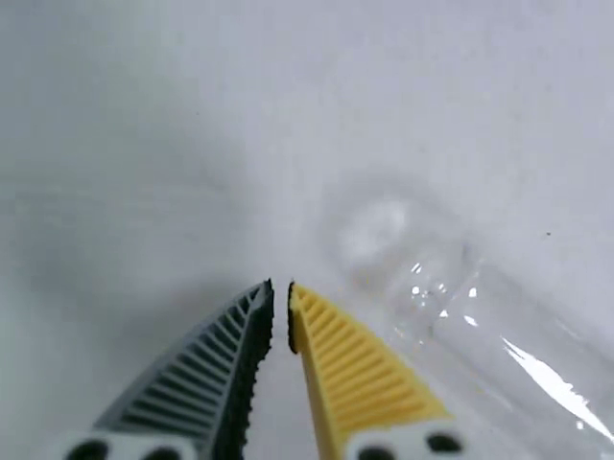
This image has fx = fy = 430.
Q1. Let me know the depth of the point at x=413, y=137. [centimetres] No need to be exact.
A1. 14 centimetres

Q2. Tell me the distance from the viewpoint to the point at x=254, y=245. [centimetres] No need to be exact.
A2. 15 centimetres

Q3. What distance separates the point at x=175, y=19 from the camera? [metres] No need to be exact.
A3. 0.14 metres

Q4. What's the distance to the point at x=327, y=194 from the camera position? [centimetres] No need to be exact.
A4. 14 centimetres

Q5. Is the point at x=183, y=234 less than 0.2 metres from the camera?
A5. yes

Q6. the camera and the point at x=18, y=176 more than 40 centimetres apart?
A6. no

